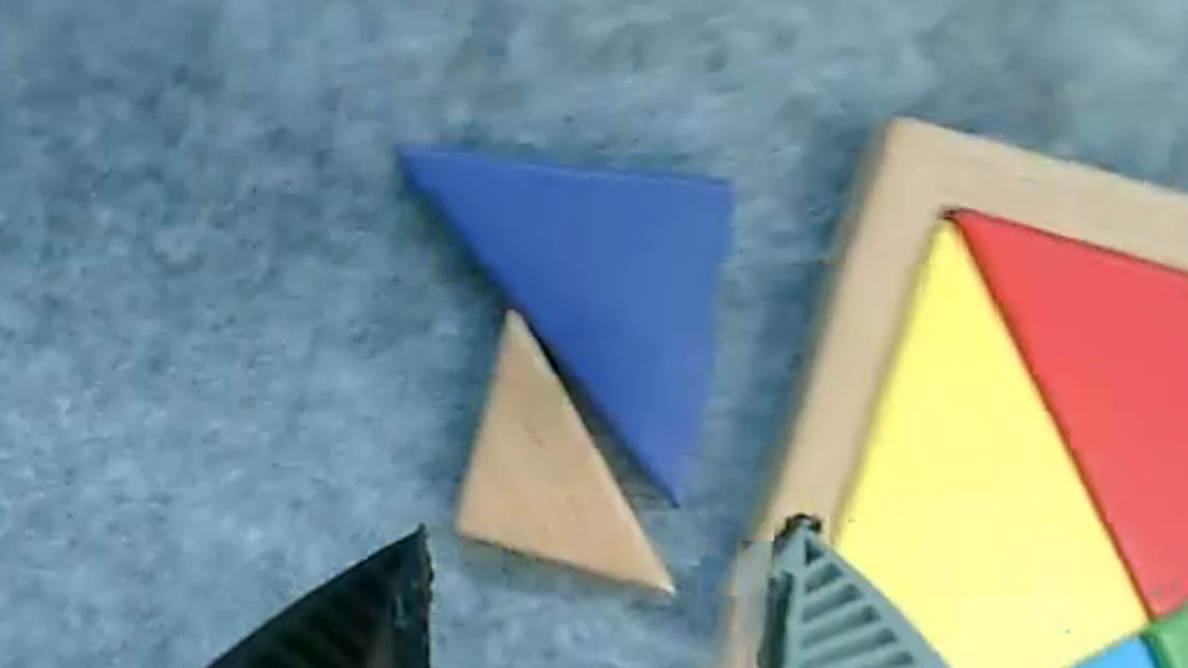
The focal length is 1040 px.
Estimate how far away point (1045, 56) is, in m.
0.149
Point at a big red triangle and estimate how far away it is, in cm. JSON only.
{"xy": [1112, 329], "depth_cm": 14.8}
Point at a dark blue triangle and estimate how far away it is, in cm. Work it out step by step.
Location: (604, 260)
Endpoints: (534, 327), (716, 180)
Apparent size = √((716 - 534)² + (327 - 180)²) = 234 px
Real size ≈ 3.2 cm
Depth = focal length × real size / apparent size = 1040 × 3.2 / 234 = 14.2 cm
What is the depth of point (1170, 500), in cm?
15.3
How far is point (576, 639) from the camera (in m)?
0.167
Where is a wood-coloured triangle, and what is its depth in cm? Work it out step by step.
Location: (541, 493)
Endpoints: (459, 524), (596, 448)
Apparent size = √((596 - 459)² + (524 - 448)²) = 157 px
Real size ≈ 2.3 cm
Depth = focal length × real size / apparent size = 1040 × 2.3 / 157 = 15.2 cm
